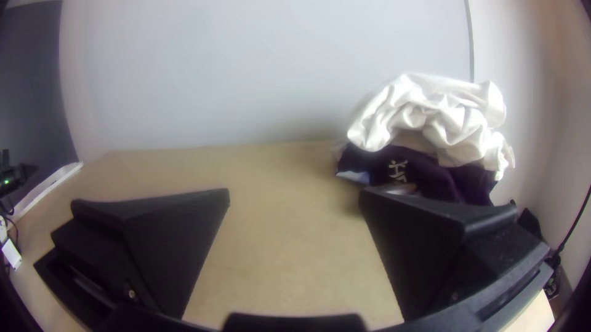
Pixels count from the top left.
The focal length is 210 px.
Measured in 3D, the distance from the point at (321,124) to the point at (252,281) is 546 mm.
The point at (372,247) is at a depth of 219 mm.
The distance between the camera and the point at (477,122) comes out to 170 mm.
Between the point at (252,281) and the point at (321,124), the more distant from the lens is the point at (321,124).
